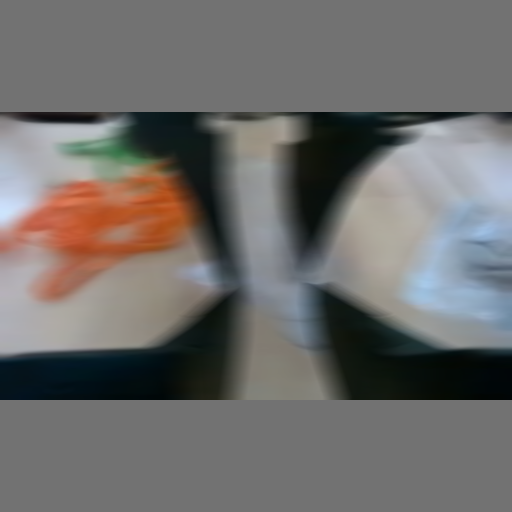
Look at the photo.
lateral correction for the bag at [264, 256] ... 0.004 m left.
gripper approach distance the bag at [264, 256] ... 0.081 m.
